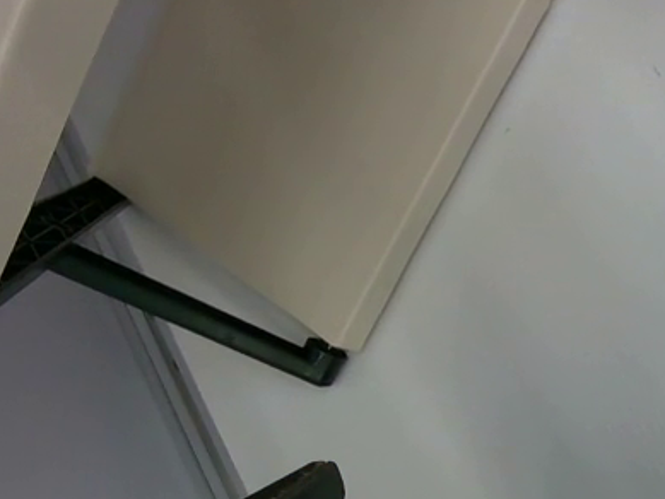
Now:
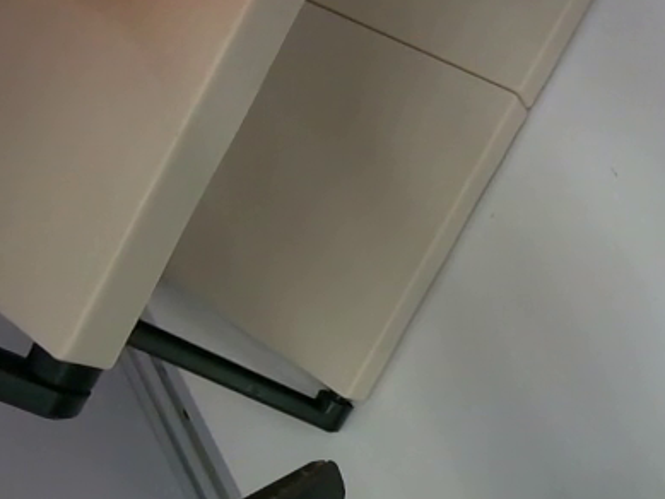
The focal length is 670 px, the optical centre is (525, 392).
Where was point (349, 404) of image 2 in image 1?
[342, 354]
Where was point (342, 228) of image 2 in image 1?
[331, 146]
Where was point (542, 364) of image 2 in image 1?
[565, 309]
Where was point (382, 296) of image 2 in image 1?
[375, 227]
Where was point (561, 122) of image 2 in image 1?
[592, 9]
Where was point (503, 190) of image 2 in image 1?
[521, 97]
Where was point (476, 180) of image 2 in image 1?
[486, 83]
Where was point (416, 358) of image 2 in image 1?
[418, 301]
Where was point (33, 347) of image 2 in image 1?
out of view
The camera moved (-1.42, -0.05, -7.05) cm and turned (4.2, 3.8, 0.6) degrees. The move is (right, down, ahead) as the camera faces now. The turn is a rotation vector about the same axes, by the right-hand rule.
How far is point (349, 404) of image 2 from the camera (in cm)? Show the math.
Match in image 1: (342, 354)
Lens distortion: small
Without the rotation = (342, 354) rotated by (-4.2, -3.8, -0.6) degrees = (293, 405)
Disparity in x = 293 - 349 = -56 px
Pixels from centre = 293 - 525 = -232 px
Depth = (focal length * move right - pixels from centre * move ahead) / disparity = (670 * (-1.42) - (-232) * (-7.05)) / (-56) = (-951.4 - 1635.6) / (-56) = -2587 / (-56) = 46.2 cm
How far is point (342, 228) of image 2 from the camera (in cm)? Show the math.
Match in image 1: (331, 146)
Lens distortion: small
Without the rotation = (331, 146) rotated by (-4.2, -3.8, -0.6) degrees = (285, 198)
Disparity in x = 285 - 342 = -57 px
Pixels from centre = 285 - 525 = -240 px
Depth = (focal length * move right - pixels from centre * move ahead) / disparity = (670 * (-1.42) - (-240) * (-7.05)) / (-57) = (-951.4 - 1692) / (-57) = -2643.4 / (-57) = 46.4 cm
